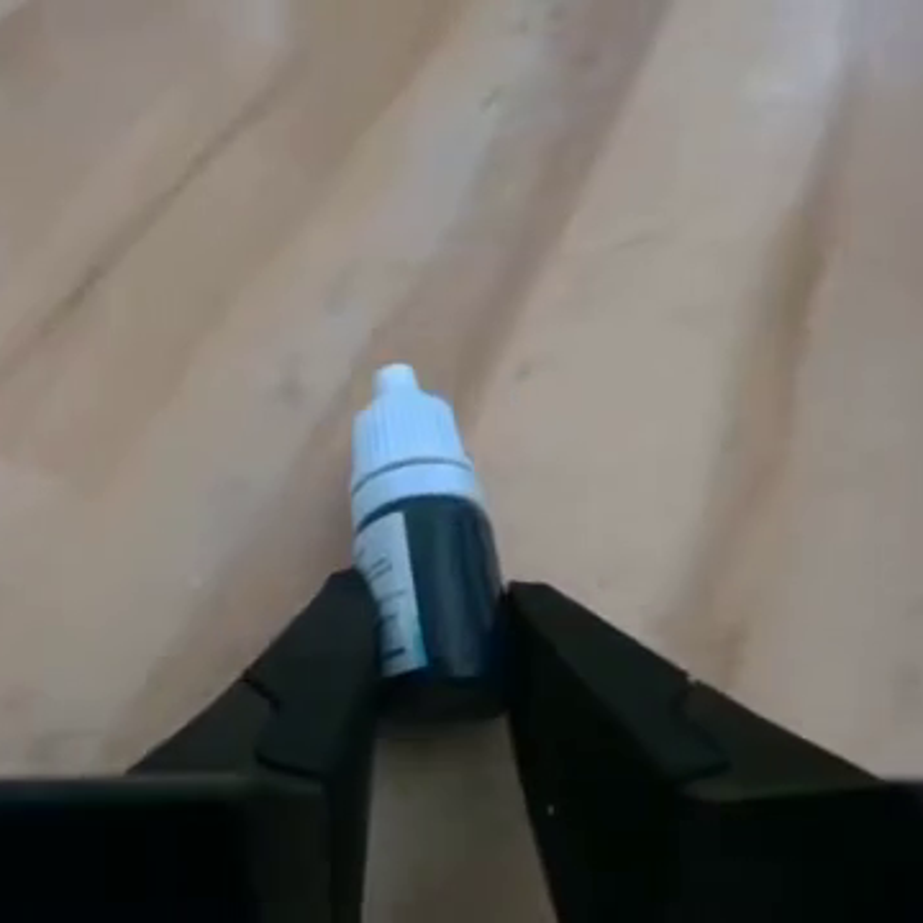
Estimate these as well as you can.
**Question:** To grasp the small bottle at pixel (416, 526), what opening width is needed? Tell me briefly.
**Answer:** roughly 0.7 in

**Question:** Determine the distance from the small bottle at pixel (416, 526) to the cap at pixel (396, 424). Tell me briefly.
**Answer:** 0.7 in

